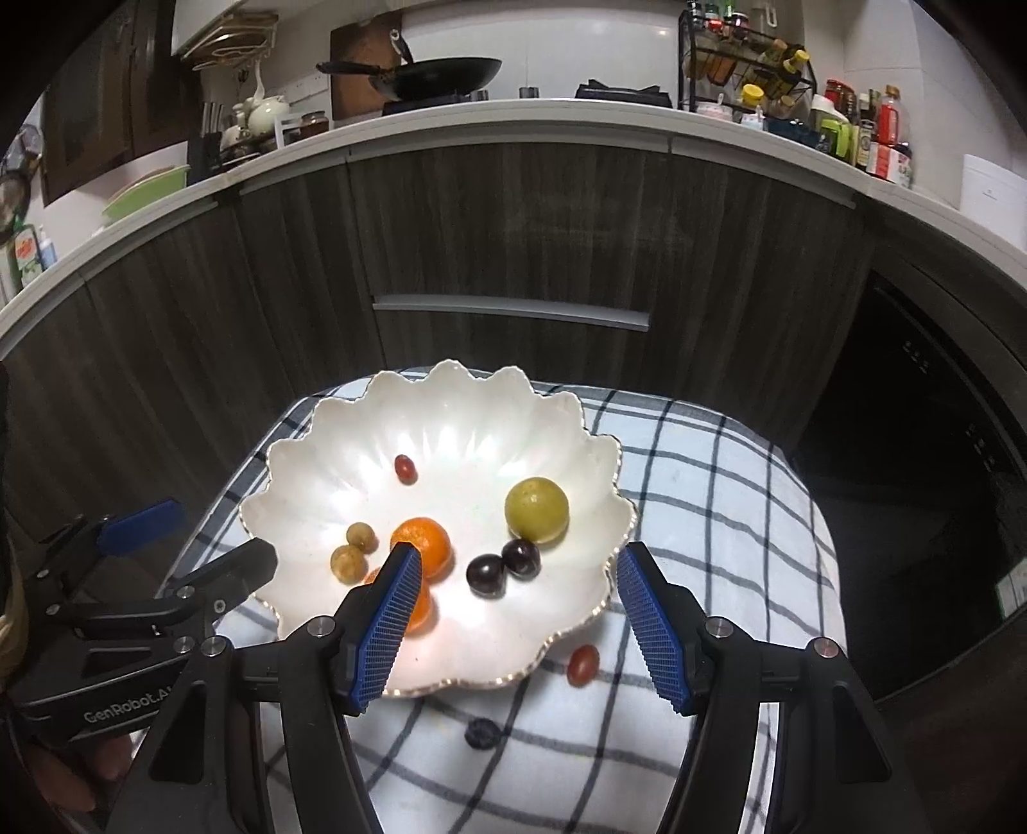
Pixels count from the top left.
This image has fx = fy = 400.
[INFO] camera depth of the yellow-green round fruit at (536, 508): 268 millimeters.
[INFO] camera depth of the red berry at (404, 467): 334 millimeters.
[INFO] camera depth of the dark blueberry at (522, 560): 260 millimeters.
